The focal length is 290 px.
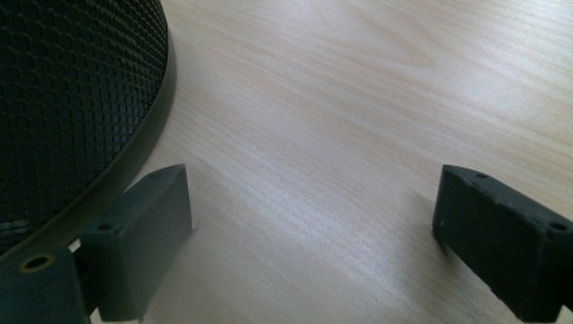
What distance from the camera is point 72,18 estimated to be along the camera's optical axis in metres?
0.082

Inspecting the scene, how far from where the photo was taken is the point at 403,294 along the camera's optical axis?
95 millimetres

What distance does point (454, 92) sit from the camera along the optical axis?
0.132 metres

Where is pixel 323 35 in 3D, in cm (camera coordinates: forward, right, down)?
(14.9, 1.9, -6.4)

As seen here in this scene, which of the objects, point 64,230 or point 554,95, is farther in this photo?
point 554,95

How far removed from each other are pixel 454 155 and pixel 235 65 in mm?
104

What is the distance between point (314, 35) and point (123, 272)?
133mm

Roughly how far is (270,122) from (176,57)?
0.200ft

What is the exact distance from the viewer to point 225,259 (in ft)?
0.331

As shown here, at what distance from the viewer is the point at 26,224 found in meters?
0.089

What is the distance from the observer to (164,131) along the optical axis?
0.408 ft

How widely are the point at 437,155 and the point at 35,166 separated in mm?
137

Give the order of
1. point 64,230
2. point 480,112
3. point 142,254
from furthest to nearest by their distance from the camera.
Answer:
point 480,112 → point 64,230 → point 142,254

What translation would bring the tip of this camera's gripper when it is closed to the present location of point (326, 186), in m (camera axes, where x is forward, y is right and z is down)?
(0.000, 0.007, 0.003)

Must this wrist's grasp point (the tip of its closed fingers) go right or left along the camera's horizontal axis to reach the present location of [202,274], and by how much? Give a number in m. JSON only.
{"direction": "left", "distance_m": 0.037}

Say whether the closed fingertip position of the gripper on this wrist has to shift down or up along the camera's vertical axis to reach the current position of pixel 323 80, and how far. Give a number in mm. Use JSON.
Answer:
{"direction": "up", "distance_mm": 44}

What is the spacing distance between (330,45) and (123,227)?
4.90 inches

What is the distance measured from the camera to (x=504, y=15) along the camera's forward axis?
15.5 cm

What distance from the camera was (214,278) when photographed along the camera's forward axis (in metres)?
0.098

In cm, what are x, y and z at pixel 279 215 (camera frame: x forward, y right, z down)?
(10.7, -0.3, 2.0)

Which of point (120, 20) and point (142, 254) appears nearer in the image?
point (142, 254)

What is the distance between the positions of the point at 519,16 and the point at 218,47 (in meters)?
0.159

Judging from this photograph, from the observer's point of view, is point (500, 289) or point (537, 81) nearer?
point (500, 289)

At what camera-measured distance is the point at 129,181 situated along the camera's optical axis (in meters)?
0.114

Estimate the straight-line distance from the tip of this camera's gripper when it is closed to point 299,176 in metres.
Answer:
0.004

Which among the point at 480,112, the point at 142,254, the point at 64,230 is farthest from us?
the point at 480,112

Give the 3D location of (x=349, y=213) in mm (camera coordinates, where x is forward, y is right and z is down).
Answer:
(107, 23, 19)
